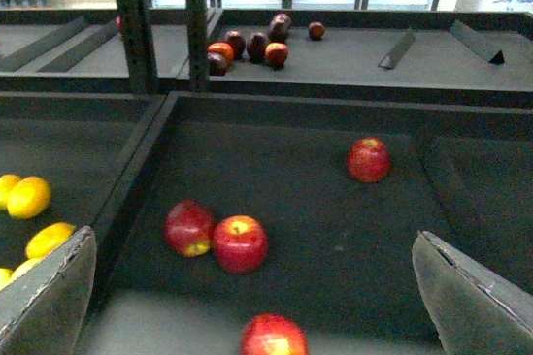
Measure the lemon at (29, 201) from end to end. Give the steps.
True size ~ 7.7 cm
Edges: (29, 177), (29, 217)
Apparent size = 217 - 177 = 40 px
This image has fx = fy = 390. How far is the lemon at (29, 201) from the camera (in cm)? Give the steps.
Depth = focal length * true size / apparent size = 390 * 7.7 / 40 = 75.1 cm
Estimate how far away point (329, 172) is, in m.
0.803
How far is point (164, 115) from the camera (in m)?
0.897
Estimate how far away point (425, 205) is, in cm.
71.0
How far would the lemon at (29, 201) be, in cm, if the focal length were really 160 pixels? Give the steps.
Depth = focal length * true size / apparent size = 160 * 7.7 / 40 = 30.8 cm
